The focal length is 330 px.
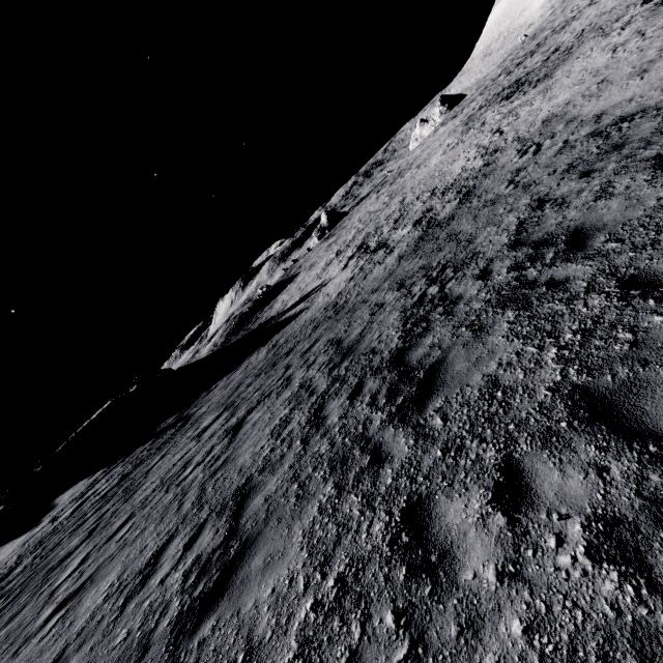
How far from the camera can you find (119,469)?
17.6 m

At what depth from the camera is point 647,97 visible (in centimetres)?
983

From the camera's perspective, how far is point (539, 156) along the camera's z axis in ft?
42.4

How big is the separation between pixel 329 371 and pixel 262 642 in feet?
20.4

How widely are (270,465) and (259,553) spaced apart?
2103mm

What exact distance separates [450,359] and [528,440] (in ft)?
7.78

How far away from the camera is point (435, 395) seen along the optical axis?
514 centimetres

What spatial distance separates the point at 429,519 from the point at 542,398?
1860 millimetres

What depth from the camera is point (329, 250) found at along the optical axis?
165ft

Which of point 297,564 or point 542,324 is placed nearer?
point 297,564

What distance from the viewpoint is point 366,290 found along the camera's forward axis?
1522 cm

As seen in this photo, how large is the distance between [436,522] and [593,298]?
3765mm

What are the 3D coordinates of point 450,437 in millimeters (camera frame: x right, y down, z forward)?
(1500, 1343, 4191)

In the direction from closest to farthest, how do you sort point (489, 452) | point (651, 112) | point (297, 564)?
point (489, 452)
point (297, 564)
point (651, 112)

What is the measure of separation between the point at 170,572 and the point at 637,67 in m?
21.1

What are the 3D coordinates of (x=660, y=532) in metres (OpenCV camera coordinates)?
(2.21, 1.35, 2.22)

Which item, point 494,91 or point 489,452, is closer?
point 489,452

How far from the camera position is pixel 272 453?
7.16 m

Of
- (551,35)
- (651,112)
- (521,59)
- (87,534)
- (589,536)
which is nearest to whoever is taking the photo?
(589,536)

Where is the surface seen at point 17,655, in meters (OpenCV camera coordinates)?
(-6.58, 6.77, 6.93)

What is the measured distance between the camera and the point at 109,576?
7.25m

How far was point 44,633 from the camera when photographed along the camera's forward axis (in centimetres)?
697

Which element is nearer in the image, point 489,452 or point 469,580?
point 469,580
